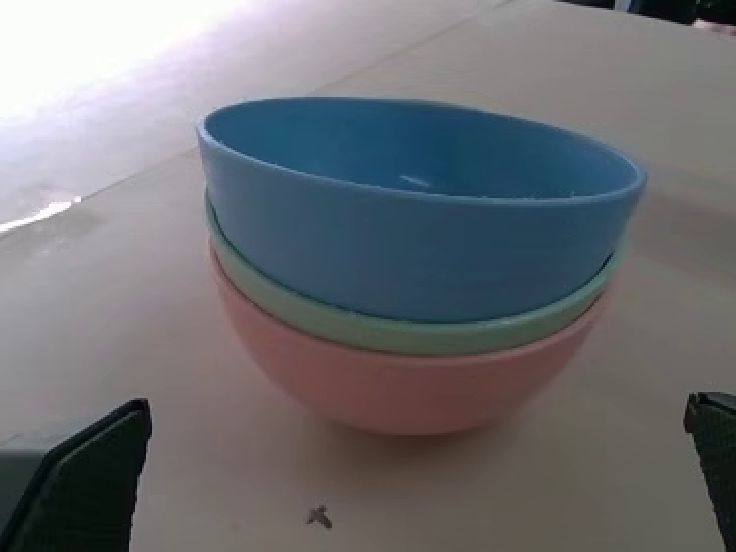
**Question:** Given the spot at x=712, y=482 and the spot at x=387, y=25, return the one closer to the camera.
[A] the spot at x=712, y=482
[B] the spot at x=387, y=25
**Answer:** A

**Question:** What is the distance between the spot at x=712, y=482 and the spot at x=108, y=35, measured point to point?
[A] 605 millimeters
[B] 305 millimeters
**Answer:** A

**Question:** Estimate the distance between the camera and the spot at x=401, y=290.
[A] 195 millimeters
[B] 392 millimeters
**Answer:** A

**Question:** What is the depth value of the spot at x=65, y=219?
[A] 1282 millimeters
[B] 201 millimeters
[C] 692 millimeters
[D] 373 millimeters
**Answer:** D

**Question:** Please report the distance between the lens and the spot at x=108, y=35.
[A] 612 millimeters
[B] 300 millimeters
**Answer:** A

